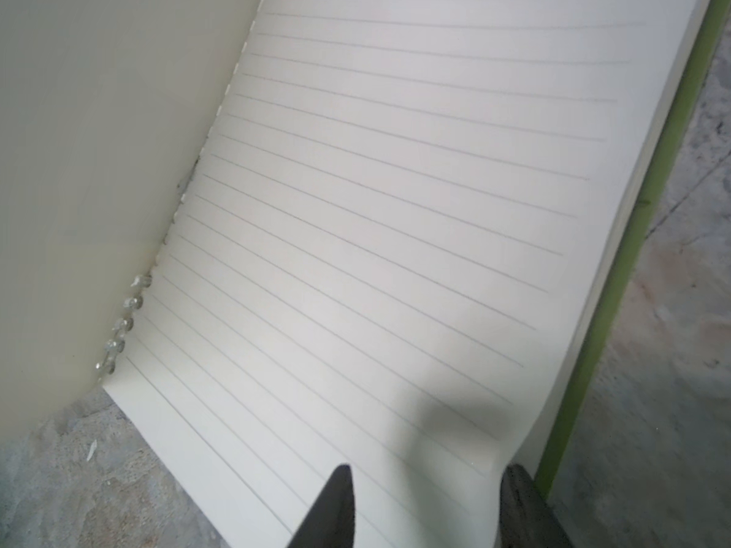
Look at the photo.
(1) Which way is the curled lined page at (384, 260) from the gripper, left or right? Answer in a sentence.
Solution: In the photo, the curled lined page at (384, 260) is found to the left of the gripper.
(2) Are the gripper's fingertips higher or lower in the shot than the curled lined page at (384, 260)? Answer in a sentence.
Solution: In the shot, the gripper's fingertips appear lower than the curled lined page at (384, 260).
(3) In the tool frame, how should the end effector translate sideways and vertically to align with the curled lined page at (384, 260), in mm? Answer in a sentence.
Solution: The in-plane displacement from the gripper axis to the curled lined page at (384, 260) amounts to 12 millimeters to the left and 30 millimeters up.
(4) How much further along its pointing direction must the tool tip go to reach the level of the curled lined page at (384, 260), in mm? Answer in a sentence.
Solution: Projected onto the approach axis, the distance from the fingertips to the curled lined page at (384, 260) comes to 49 millimeters.
